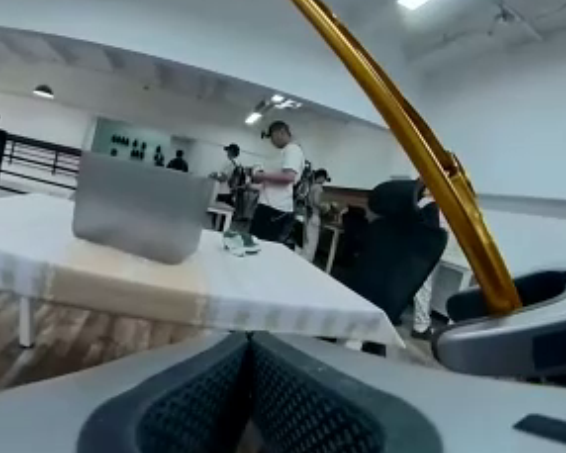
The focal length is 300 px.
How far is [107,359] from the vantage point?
146.1 centimetres

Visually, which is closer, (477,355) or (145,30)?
(477,355)

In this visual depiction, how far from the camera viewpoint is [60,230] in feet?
2.548

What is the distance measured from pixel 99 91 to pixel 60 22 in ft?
7.731

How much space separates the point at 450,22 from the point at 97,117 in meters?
5.956

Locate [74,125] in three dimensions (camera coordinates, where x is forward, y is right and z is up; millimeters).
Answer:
(4644, -3924, 1847)

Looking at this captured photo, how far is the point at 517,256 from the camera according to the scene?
2.886 m

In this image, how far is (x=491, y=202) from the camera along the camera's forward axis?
323.3 centimetres

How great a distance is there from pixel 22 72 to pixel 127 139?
8.458 feet

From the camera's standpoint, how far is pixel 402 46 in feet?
12.976

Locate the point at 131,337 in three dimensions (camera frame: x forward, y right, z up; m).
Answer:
(1.759, -0.954, -0.740)

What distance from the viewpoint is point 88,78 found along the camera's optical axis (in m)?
4.488

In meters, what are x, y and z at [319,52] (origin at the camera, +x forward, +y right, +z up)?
(3.609, 0.534, 2.304)

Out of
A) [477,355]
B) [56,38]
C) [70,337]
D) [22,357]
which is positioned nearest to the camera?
[477,355]

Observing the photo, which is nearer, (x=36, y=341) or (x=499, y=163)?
(x=36, y=341)

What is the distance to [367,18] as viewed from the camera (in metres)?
3.486

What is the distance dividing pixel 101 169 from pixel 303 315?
2.220 feet

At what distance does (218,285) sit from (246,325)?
0.121m

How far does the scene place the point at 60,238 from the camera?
2.371 ft

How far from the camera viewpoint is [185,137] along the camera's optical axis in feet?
17.913

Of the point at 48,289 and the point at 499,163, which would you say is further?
the point at 499,163

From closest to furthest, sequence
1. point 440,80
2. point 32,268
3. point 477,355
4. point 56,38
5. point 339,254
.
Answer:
point 477,355
point 32,268
point 56,38
point 440,80
point 339,254

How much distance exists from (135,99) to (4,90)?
2.721 m
